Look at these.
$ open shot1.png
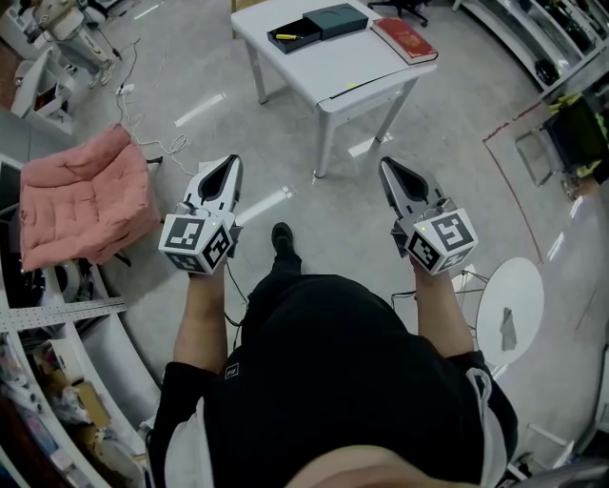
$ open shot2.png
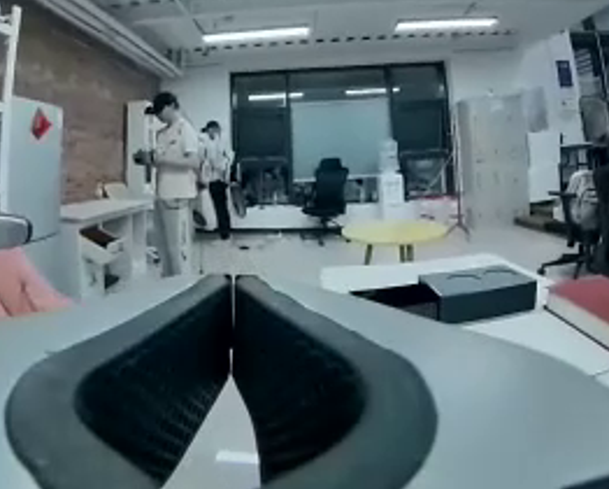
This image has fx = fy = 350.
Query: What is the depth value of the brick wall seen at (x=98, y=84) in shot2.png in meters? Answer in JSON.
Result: {"answer_m": 3.16}
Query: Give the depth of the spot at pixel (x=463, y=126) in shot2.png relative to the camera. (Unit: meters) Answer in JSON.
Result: {"answer_m": 4.96}
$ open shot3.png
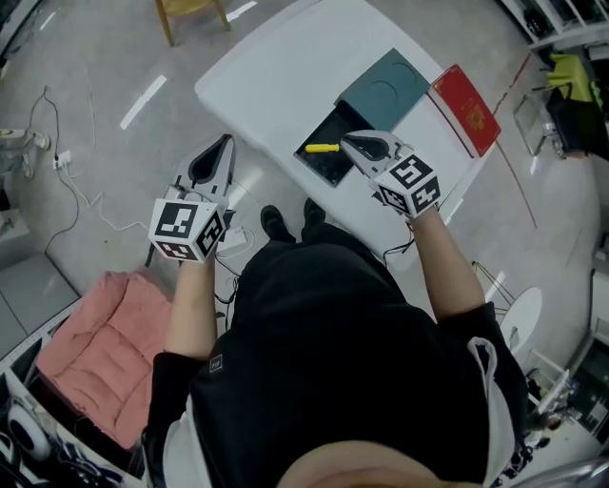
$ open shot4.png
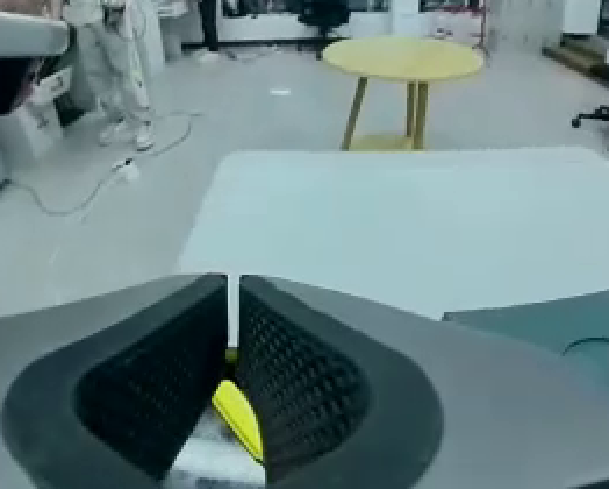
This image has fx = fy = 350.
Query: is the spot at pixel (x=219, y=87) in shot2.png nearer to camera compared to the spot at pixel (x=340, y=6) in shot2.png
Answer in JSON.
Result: {"answer": false}
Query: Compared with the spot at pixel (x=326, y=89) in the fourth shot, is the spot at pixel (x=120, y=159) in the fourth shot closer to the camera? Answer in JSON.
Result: {"answer": true}
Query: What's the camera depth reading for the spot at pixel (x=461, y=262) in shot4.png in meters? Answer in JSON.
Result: {"answer_m": 0.38}
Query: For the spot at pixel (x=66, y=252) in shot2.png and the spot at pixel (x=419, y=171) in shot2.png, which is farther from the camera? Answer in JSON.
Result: {"answer": "spot at pixel (x=419, y=171) in shot2.png"}
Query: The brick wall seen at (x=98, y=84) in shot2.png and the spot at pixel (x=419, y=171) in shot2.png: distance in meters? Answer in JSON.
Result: {"answer_m": 4.69}
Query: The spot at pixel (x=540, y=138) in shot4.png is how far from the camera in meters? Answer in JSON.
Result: {"answer_m": 2.18}
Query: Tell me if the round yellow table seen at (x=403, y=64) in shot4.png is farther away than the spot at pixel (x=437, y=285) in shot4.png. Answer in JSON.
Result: {"answer": true}
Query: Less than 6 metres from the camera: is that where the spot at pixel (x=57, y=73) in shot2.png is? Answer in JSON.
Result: {"answer": true}
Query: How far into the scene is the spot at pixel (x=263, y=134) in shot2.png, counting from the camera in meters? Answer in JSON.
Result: {"answer_m": 5.09}
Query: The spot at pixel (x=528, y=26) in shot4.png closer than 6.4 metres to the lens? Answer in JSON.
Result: {"answer": true}
